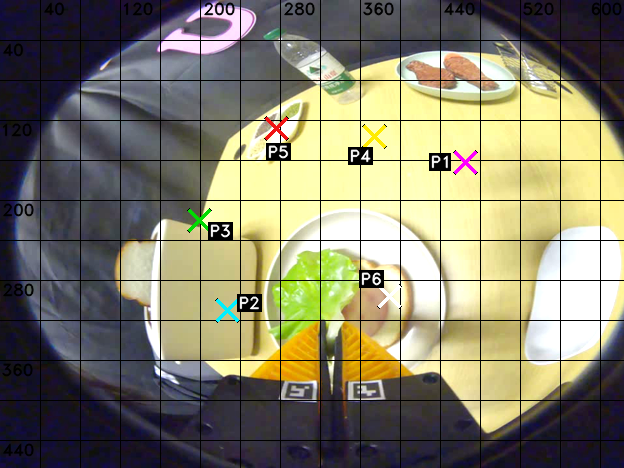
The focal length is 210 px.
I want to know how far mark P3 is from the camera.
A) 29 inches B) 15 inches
A)
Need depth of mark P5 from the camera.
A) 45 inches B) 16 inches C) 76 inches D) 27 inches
B)
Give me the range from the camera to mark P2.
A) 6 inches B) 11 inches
B)
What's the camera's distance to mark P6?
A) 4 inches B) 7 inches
B)
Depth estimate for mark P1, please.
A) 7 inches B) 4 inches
A)
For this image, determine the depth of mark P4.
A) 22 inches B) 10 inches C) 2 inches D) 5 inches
B)
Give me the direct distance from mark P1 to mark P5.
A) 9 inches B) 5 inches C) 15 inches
C)
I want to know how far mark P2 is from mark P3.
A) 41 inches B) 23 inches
B)
